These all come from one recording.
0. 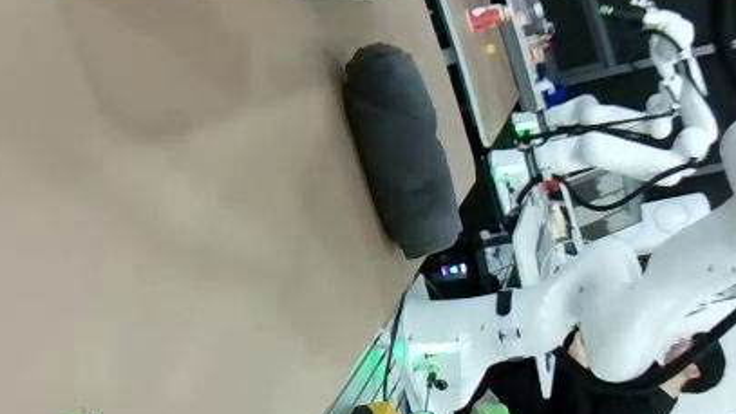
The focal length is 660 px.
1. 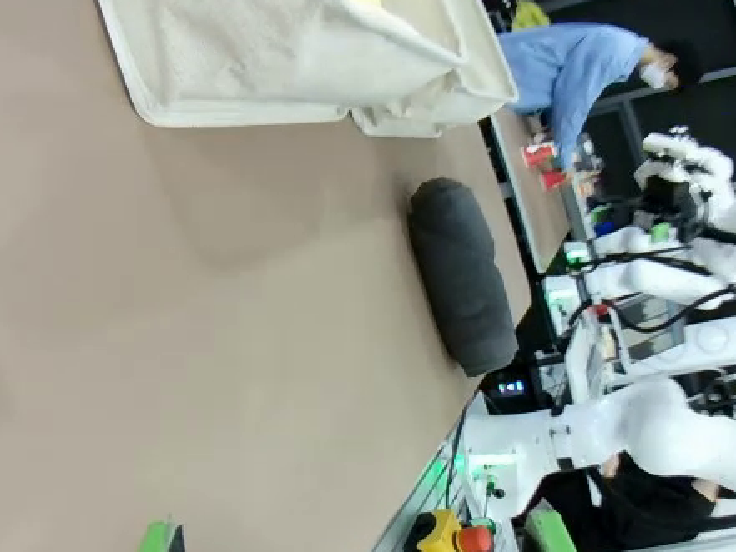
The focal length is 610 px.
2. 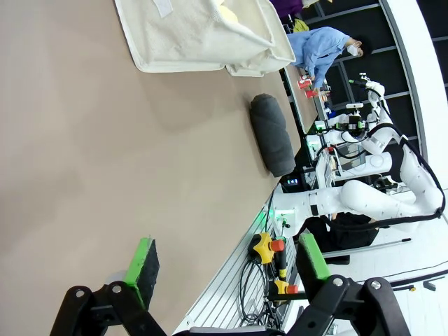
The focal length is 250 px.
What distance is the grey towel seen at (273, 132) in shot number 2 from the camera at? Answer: 60.8 cm
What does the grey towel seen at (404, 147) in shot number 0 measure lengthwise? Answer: 21.2 cm
